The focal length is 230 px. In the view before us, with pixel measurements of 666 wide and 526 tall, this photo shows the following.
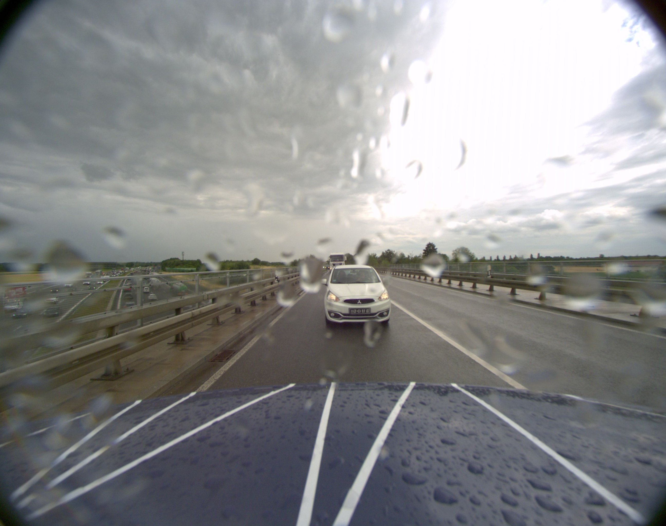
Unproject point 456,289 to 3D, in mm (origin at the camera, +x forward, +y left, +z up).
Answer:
(12924, -6741, -1311)

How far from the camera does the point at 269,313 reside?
7945 millimetres

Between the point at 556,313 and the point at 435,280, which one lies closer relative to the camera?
the point at 556,313

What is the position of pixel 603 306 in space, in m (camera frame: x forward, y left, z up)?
(6.03, -6.93, -1.04)

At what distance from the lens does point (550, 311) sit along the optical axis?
23.0 feet

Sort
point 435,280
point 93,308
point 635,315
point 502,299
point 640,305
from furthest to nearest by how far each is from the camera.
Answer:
point 435,280 → point 502,299 → point 635,315 → point 640,305 → point 93,308

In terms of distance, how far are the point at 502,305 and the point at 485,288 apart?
5.09 metres

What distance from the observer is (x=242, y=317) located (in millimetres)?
7068

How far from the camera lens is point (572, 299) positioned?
6777mm

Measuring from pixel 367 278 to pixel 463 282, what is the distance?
7.02 metres

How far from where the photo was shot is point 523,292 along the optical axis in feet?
28.1

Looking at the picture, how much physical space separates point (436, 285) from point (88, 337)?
1551 cm

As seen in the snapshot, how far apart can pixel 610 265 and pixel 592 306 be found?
3.03 m

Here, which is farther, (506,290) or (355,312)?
(506,290)

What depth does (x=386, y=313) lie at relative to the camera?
5.84 meters

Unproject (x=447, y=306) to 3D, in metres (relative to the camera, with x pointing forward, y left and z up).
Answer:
(8.50, -4.13, -1.49)

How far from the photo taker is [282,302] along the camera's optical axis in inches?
392

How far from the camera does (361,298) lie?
18.9 ft

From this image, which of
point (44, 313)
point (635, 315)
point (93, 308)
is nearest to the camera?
point (44, 313)

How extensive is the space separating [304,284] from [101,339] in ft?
51.3

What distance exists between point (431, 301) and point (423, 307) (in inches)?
59.5

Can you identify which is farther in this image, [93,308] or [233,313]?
[233,313]

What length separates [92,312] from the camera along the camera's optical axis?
148 inches
